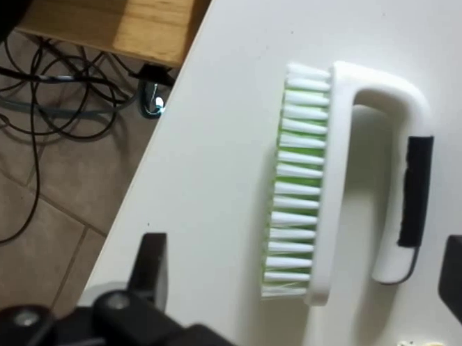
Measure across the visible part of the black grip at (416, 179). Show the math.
True size ≈ 4.7 cm
Edges: (410, 247), (421, 137)
Size in pixels = √((421 - 410)² + (247 - 137)²) = 111 px
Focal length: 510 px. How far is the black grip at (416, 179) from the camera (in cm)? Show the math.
Distance = focal length × true size / size in pixels = 510 × 4.7 / 111 = 21.6 cm
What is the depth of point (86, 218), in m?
1.14
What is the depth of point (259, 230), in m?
0.26
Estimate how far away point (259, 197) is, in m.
0.25
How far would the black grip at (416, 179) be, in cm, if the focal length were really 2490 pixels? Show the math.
Distance = focal length × true size / size in pixels = 2490 × 4.7 / 111 = 105.4 cm
